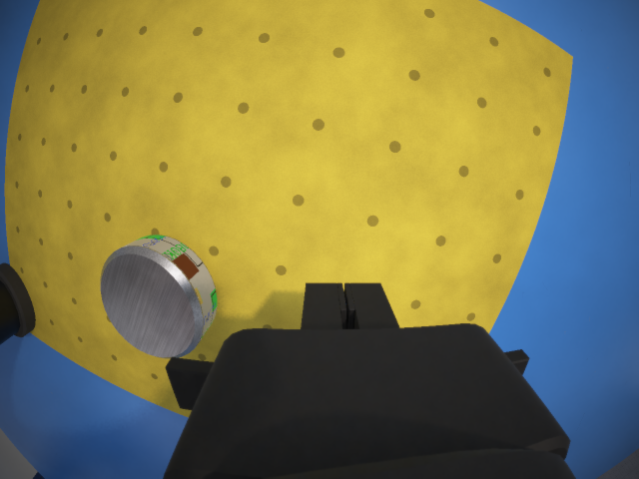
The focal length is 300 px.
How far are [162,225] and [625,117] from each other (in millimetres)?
386

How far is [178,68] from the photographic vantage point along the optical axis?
0.161 m

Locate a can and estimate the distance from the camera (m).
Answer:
(159, 295), 0.167 m

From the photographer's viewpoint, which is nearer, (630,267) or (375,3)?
(375,3)

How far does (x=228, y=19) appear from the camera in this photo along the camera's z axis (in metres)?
0.152

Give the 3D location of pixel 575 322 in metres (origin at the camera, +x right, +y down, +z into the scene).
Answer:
(0.235, 0.076, 0.199)

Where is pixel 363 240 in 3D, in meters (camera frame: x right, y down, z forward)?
(0.028, 0.001, 0.187)

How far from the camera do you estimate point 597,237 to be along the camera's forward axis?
0.177m

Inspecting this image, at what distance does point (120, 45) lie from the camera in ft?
0.510

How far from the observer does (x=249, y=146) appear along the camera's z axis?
0.175 m

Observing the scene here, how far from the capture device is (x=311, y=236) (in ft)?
0.617

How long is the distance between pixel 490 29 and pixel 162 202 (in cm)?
25.3

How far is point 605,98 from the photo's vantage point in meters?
0.146

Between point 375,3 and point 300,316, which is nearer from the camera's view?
point 375,3

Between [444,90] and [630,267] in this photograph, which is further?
[630,267]

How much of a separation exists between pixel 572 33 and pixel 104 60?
1.180 ft

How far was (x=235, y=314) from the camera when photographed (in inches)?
8.13

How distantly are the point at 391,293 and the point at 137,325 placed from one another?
176 mm
